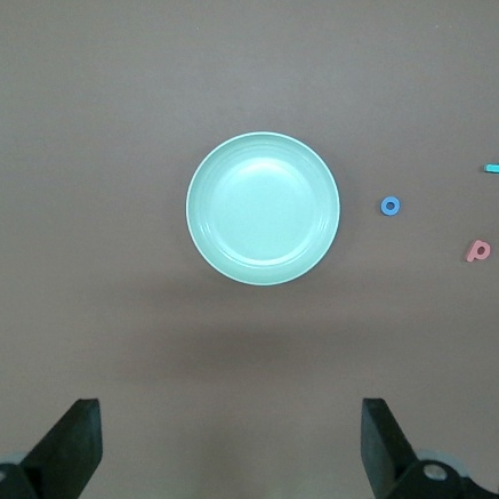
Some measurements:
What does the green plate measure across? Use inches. 7.7 in
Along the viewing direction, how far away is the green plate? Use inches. 23.0 in
